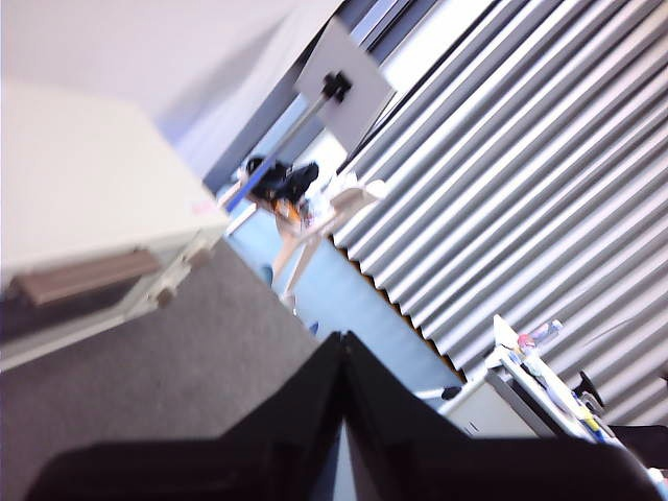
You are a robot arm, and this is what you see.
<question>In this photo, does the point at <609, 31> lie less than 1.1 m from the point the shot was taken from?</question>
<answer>no</answer>
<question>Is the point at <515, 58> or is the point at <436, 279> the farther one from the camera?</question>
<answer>point at <436, 279></answer>
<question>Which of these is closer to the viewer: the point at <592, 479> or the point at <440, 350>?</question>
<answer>point at <592, 479></answer>
